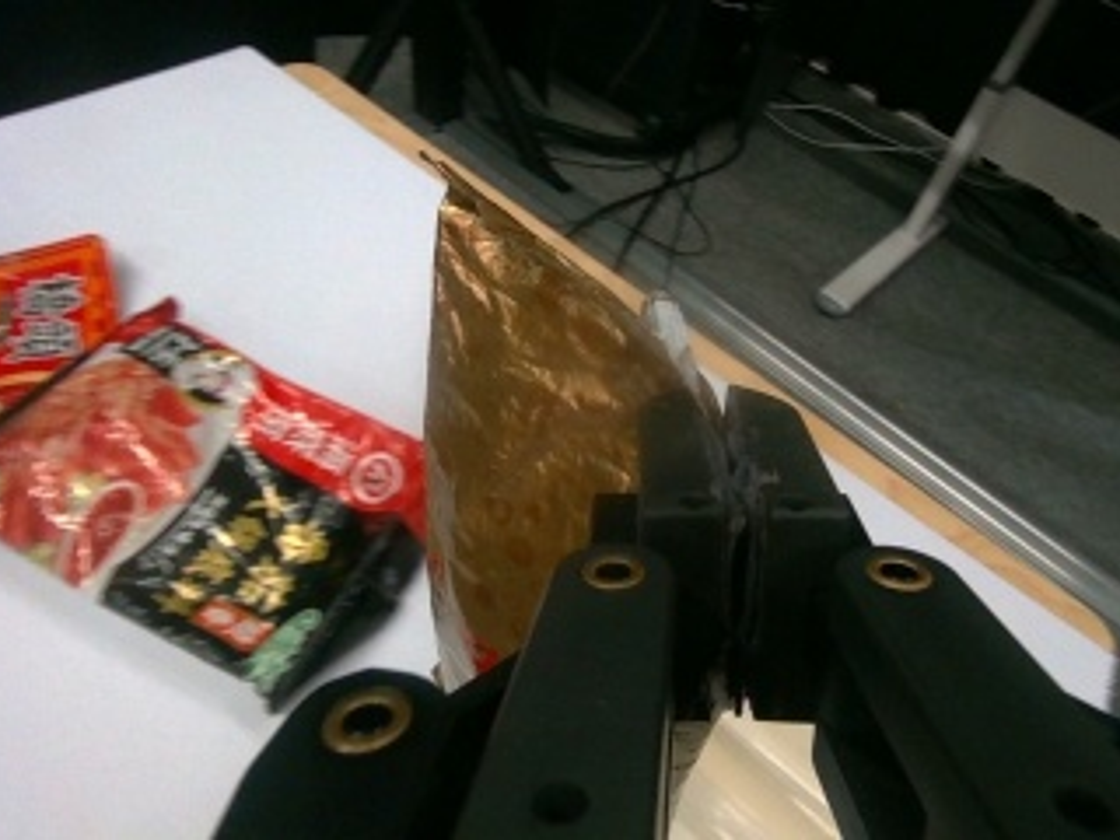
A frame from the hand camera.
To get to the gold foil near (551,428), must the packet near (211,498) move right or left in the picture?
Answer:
Right
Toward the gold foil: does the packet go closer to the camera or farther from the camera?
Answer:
Closer
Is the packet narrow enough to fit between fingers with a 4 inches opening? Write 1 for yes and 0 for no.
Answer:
0
